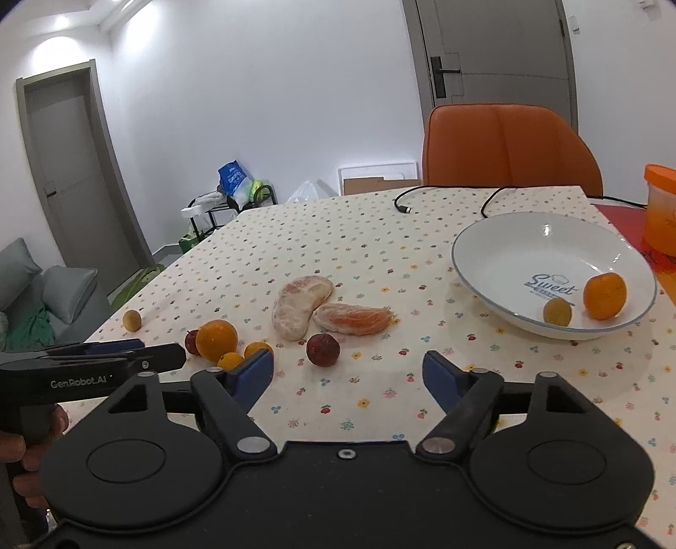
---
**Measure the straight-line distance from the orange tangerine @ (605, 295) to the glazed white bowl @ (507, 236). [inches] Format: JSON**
{"result_in": 5.7}

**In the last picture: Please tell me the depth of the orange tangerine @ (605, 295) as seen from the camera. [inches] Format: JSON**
{"result_in": 7.6}

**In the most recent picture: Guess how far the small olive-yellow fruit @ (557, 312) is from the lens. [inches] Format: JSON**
{"result_in": 8.1}

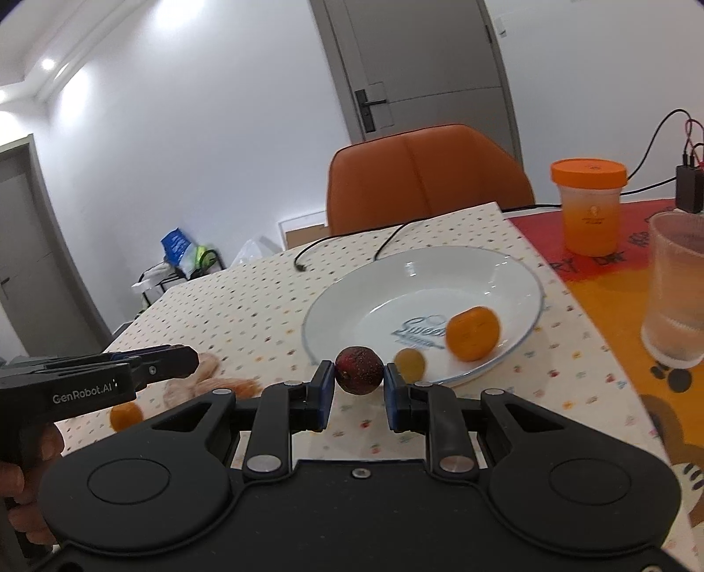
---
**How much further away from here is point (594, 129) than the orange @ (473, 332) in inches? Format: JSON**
{"result_in": 22.5}

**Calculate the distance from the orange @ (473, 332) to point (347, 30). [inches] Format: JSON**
{"result_in": 70.0}

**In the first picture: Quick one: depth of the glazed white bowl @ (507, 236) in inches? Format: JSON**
{"result_in": 12.7}

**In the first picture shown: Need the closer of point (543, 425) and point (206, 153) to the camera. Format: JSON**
{"result": "point (543, 425)"}

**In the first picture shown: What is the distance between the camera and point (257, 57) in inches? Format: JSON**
{"result_in": 61.1}

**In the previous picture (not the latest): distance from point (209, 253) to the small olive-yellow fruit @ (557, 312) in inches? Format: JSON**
{"result_in": 19.8}

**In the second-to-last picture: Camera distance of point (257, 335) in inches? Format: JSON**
{"result_in": 11.6}

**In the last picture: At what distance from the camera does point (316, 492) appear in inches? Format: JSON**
{"result_in": 1.9}

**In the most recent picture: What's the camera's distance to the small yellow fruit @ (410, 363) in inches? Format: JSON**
{"result_in": 9.2}

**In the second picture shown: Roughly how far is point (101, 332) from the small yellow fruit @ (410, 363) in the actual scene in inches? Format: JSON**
{"result_in": 119.7}

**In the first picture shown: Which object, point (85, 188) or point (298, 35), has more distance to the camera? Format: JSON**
{"result": "point (85, 188)"}

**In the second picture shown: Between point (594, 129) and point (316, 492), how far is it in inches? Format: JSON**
{"result_in": 48.5}

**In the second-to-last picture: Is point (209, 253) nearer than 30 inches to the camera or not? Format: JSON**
{"result": true}

